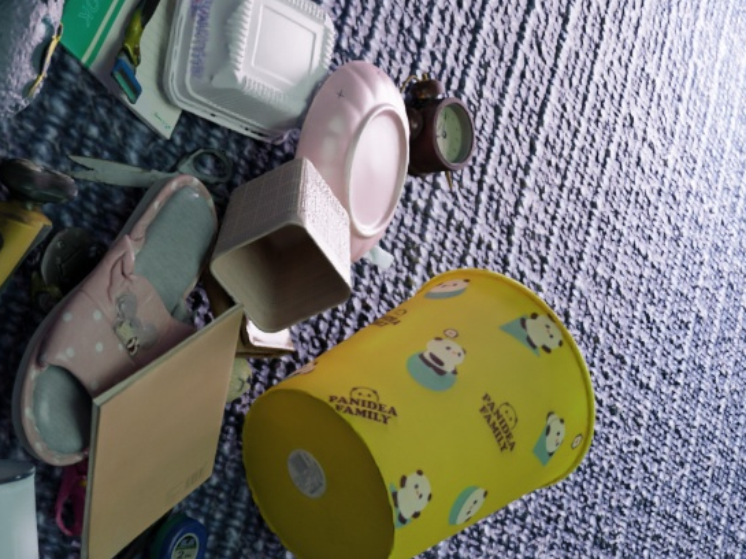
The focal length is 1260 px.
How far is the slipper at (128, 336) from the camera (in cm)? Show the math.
Edges: (214, 203), (21, 443)
Actual size parallel to the image plane: about 23.0 cm
Size in pixels = sqrt((214 - 21)^2 + (443 - 203)^2) = 308 px
Depth = focal length * actual size / size in pixels = 1260 * 23.0 / 308 = 94.1 cm
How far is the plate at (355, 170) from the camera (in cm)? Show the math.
Edges: (354, 61), (354, 261)
Actual size parallel to the image plane: about 18.3 cm
Size in pixels = 261 - 61 = 200 px
Depth = focal length * actual size / size in pixels = 1260 * 18.3 / 200 = 115.3 cm
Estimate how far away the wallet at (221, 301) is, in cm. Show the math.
Edges: (202, 277), (293, 353)
Actual size parallel to the image plane: about 10.2 cm
Size in pixels = sqrt((293 - 202)^2 + (353 - 277)^2) = 119 px
Depth = focal length * actual size / size in pixels = 1260 * 10.2 / 119 = 108.0 cm
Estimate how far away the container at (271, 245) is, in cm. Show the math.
Edges: (248, 181), (314, 316)
Actual size parallel to the image plane: about 12.3 cm
Size in pixels = sqrt((314 - 248)^2 + (316 - 181)^2) = 150 px
Depth = focal length * actual size / size in pixels = 1260 * 12.3 / 150 = 103.3 cm
